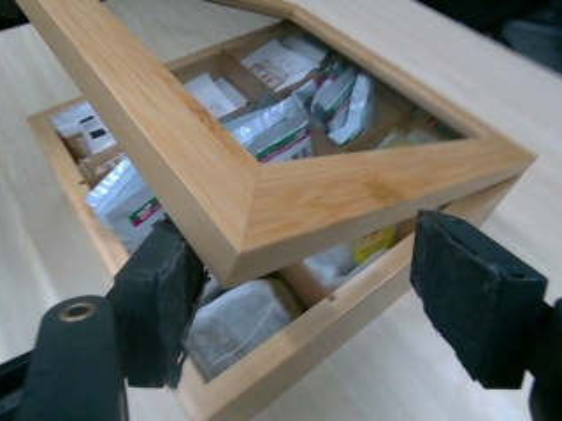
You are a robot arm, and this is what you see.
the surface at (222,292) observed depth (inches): 8
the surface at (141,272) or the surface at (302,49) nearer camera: surface at (141,272)
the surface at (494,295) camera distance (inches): 3
